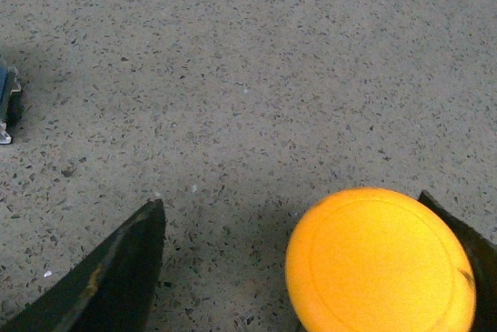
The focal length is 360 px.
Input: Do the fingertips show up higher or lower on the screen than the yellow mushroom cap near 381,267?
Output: Higher
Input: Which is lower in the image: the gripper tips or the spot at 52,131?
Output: The gripper tips
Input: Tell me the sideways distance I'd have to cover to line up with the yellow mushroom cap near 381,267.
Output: Right by 1.7 cm
